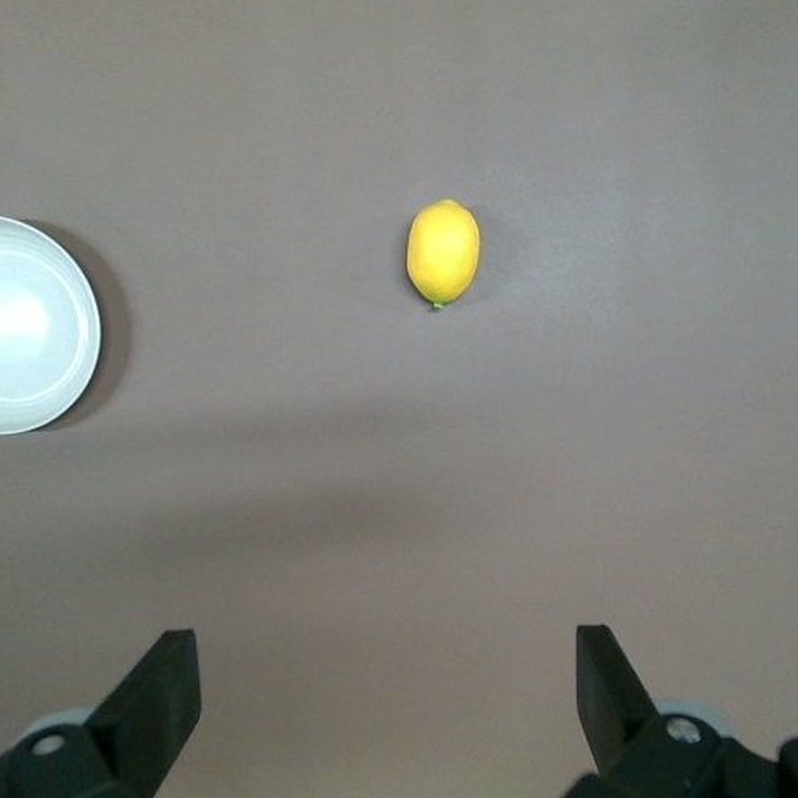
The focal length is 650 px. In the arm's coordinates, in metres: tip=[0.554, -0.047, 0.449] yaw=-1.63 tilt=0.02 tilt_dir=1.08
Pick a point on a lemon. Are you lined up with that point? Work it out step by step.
Lemon: at (444, 236)
Spot straight below the gripper: (424, 413)
Offset right in the image ≈ 0.021 m
Offset up in the image ≈ 0.156 m
Image right, in the arm's axes = (cos(yaw), sin(yaw)) = (cos(-1.63), sin(-1.63)) = (-0.059, -0.998)
Image up, in the arm's axes = (-sin(yaw), cos(yaw)) = (0.998, -0.059)
Move = offset right × image right + offset up × image up = 0.021 × (-0.059, -0.998) + 0.156 × (0.998, -0.059) = (0.154, -0.030) m
Target = tip + move = (0.554, -0.047) + (0.154, -0.030) = (0.708, -0.077) m
Length of the move = √(0.154² + (-0.030)²) = 0.157 m
Lined up (within 0.02 m)? 0.157 ≥ 0.02, so no
